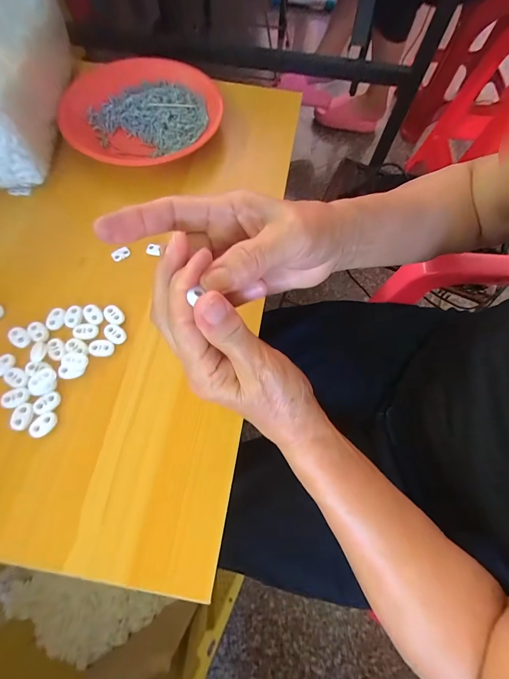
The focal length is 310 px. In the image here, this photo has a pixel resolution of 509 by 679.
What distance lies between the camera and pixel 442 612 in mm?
193

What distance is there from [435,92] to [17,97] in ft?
3.997

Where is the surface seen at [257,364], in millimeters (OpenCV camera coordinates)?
(2, 15, 183)

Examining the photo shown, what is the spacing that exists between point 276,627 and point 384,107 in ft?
5.151

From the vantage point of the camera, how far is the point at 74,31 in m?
0.584

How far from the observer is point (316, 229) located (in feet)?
0.624

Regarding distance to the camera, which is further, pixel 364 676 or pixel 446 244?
pixel 364 676

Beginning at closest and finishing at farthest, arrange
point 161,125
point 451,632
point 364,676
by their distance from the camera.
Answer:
point 451,632 → point 161,125 → point 364,676

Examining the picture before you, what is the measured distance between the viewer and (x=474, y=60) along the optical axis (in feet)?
3.462

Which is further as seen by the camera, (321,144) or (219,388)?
(321,144)

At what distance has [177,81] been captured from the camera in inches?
16.43

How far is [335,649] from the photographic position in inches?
24.47

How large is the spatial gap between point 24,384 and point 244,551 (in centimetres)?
28.6

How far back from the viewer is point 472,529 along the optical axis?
0.299 meters

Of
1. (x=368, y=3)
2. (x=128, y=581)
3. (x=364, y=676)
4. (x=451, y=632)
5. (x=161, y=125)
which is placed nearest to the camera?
(x=451, y=632)

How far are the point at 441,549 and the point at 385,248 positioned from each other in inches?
9.54

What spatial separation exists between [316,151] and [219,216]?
122.3cm

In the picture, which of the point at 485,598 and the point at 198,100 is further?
the point at 198,100

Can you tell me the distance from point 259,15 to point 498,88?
138.7 centimetres

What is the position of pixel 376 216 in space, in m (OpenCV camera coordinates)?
(0.098, -0.099, 0.246)

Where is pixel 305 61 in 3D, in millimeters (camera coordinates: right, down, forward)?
(95, -516, 567)

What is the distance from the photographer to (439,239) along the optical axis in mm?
304

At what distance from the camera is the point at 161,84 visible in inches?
16.21
